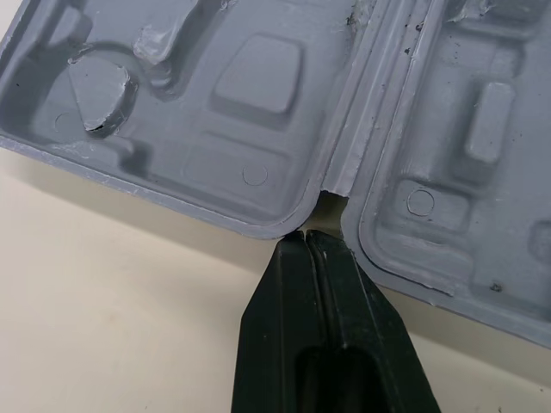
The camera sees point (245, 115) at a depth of 11.3 centimetres.
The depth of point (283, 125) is 11.1 centimetres.
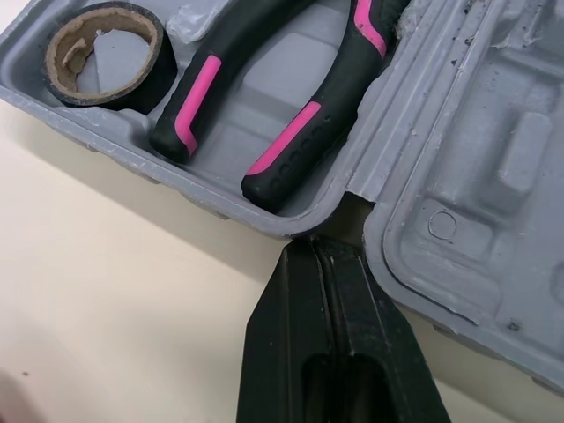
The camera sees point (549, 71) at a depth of 10.3 centimetres.
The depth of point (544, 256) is 8.7 centimetres.
